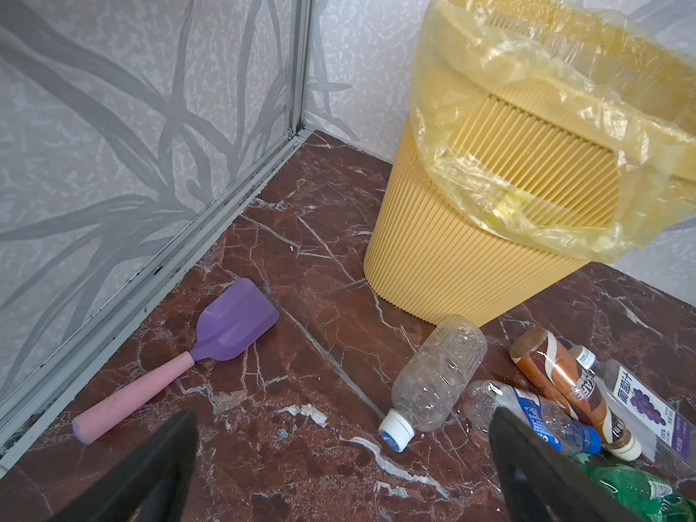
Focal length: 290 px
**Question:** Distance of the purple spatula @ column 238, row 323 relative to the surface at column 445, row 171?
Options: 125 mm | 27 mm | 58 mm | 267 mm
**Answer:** 267 mm

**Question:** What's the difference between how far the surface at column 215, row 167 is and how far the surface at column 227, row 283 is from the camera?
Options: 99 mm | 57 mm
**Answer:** 99 mm

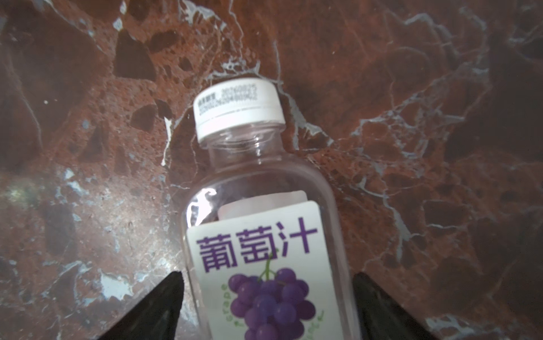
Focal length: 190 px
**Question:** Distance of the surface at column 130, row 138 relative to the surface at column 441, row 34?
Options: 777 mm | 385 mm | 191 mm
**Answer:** 191 mm

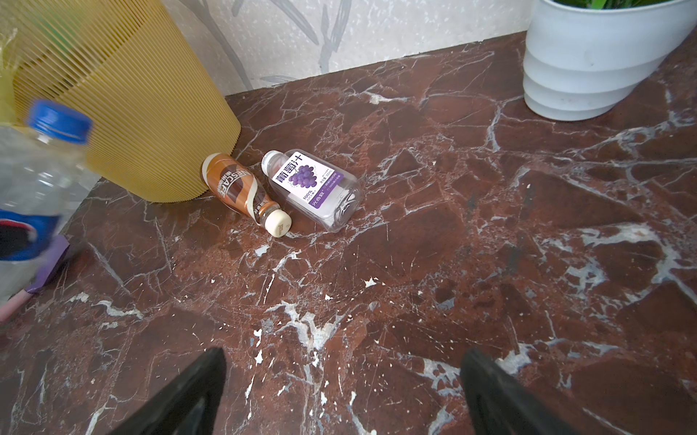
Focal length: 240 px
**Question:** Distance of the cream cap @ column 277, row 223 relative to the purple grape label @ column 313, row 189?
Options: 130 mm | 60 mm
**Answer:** 60 mm

